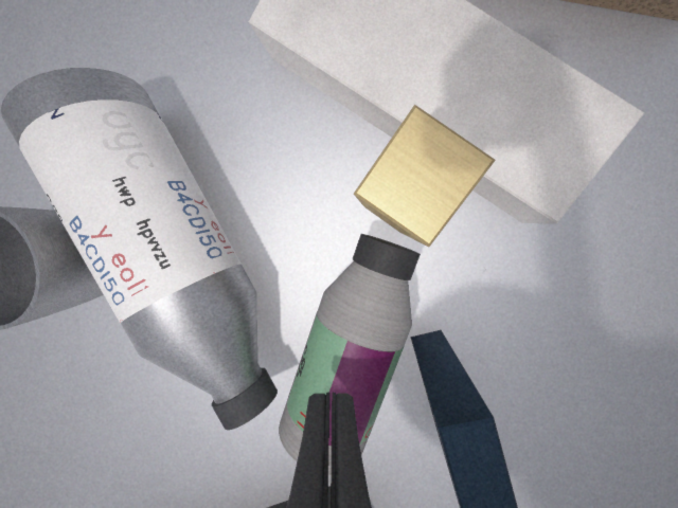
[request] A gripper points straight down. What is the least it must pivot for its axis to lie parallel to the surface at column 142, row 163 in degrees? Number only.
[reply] 36
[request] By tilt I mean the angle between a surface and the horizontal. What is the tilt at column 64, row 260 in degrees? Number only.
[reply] 89
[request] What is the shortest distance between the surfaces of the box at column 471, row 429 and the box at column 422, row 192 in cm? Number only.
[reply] 5.9
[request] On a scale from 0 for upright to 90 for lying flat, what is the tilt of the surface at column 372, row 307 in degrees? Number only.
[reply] 65
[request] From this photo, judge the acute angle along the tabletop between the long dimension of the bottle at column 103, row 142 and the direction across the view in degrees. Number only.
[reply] 62
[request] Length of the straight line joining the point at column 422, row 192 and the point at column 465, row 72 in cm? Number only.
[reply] 8.3
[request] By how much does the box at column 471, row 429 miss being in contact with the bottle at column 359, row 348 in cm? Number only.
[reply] 0.7
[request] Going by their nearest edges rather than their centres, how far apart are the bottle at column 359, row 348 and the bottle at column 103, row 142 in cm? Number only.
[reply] 0.6
